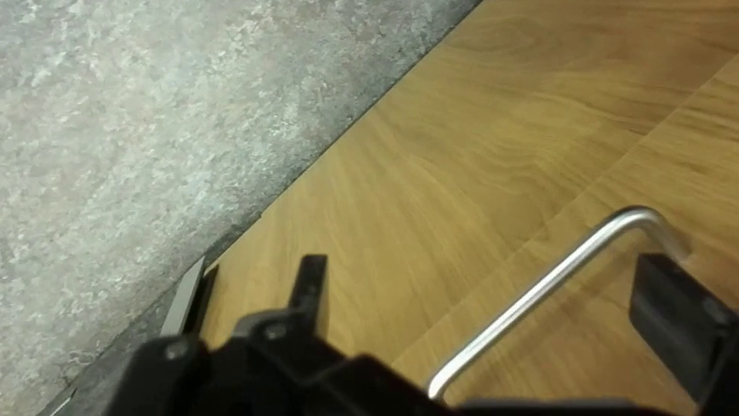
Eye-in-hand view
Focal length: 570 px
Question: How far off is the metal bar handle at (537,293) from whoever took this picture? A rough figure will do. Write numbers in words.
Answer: Twenty-three centimetres

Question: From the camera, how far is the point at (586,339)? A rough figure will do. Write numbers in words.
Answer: Twenty-one centimetres

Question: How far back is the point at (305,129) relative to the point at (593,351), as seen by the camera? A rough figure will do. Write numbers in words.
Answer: Seventy-four centimetres

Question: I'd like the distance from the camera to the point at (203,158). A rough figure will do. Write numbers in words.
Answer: Ninety-four centimetres

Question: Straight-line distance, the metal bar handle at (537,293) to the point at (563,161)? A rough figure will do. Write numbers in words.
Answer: Fourteen centimetres

